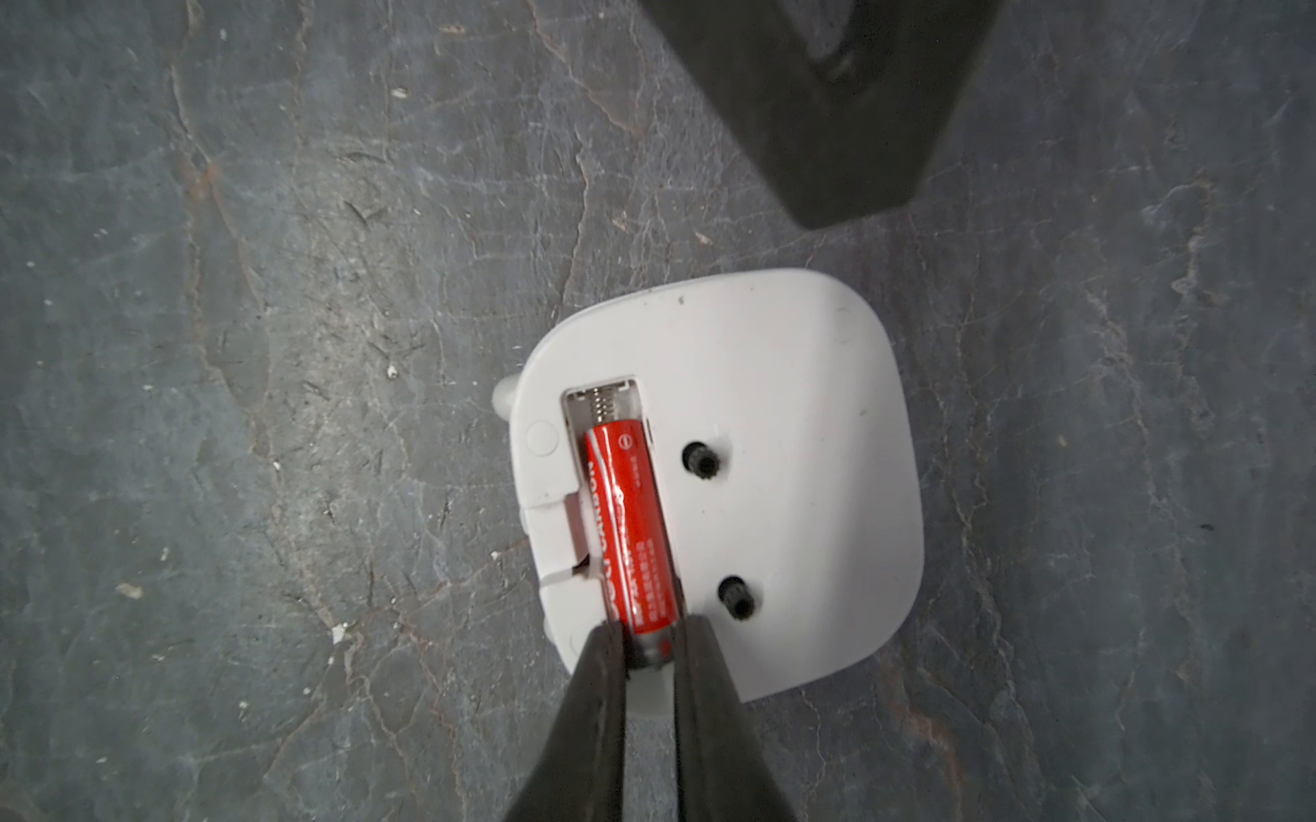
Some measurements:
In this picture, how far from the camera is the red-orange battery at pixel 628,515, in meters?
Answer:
around 0.099 meters
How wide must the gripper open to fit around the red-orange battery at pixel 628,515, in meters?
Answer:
around 0.014 meters
